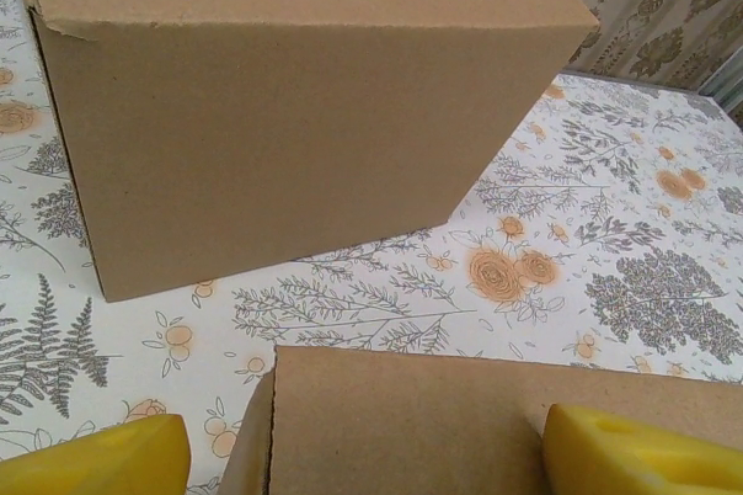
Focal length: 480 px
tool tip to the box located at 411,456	1.1 centimetres
